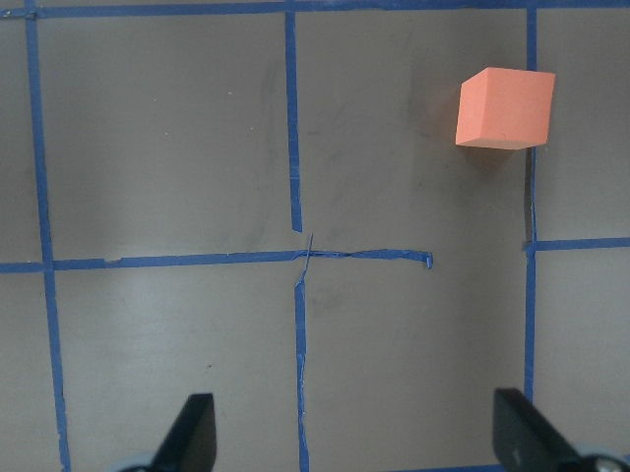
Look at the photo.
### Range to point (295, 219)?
18 in

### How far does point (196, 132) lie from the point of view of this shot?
17 in

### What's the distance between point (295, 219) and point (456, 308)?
7 in

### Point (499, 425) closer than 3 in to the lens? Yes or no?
no

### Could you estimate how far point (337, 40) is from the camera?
17 in

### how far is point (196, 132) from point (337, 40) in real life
6 in

